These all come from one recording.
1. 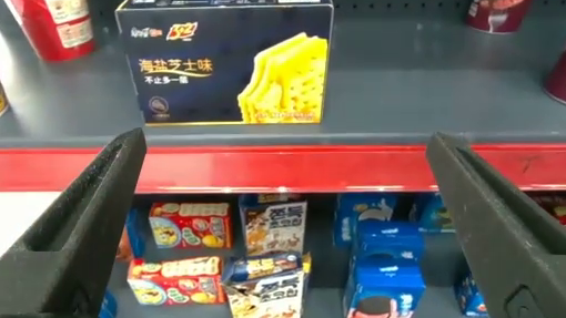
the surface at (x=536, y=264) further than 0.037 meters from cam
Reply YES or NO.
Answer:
YES.
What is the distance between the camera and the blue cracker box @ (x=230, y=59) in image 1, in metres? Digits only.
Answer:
0.284
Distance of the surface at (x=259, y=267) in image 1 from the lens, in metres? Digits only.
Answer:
0.507
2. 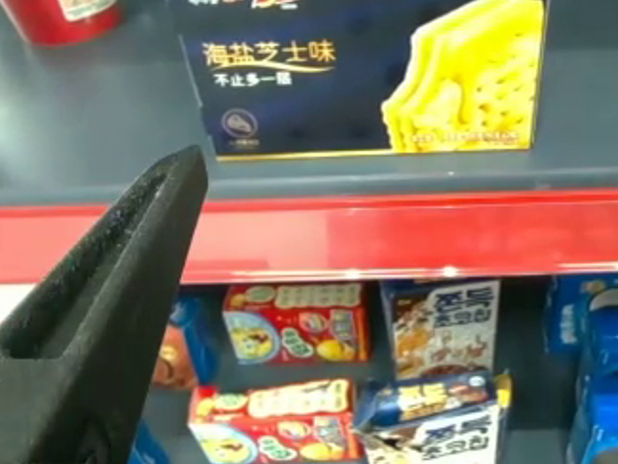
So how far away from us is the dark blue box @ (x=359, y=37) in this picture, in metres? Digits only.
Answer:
0.267
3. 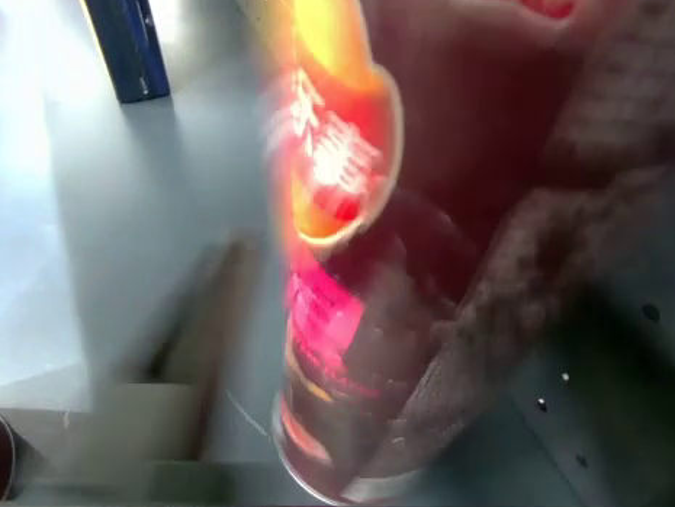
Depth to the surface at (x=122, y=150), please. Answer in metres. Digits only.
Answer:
0.317
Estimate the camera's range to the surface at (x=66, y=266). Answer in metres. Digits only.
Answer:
0.256
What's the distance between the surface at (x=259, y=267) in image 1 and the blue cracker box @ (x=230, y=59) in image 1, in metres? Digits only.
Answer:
0.320
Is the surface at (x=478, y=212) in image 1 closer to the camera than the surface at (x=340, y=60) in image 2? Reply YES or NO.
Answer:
YES.
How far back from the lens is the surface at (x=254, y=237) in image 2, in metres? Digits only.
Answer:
0.315
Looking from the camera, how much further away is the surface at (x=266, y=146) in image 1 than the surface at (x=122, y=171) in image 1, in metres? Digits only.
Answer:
0.211
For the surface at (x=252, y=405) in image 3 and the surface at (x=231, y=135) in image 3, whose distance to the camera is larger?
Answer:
surface at (x=231, y=135) in image 3
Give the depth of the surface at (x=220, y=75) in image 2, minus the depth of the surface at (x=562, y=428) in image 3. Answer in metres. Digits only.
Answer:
0.113
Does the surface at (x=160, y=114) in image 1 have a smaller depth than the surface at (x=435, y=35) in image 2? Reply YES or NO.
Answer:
NO.
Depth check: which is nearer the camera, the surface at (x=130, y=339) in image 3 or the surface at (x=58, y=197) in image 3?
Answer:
surface at (x=130, y=339) in image 3
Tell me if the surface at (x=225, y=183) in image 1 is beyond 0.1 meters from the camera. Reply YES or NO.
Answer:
YES.
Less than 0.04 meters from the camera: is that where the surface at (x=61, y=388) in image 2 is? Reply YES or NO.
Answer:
NO.
